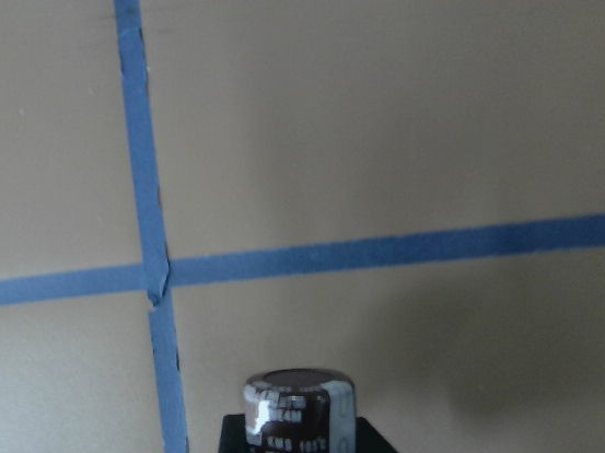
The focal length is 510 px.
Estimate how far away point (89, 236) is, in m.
0.189
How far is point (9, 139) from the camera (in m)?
0.195
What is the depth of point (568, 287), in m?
0.155
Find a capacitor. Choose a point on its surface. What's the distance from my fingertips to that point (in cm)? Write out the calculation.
Where the fingertips would meet: pixel (297, 446), depth ≈ 16.0 cm
Capacitor: pixel (300, 409), depth ≈ 12.8 cm
Ahead = object depth - fingertip depth = 12.8 - 16.0 = -3.2 cm
Right of the fingertips ≈ -0.2 cm
Down from the fingertips ≈ -2.1 cm
Straight-line distance = sqrt(ahead^2 + right^2 + down^2) = sqrt((-3.2)^2 + (-0.2)^2 + (-2.1)^2) = 3.8 cm
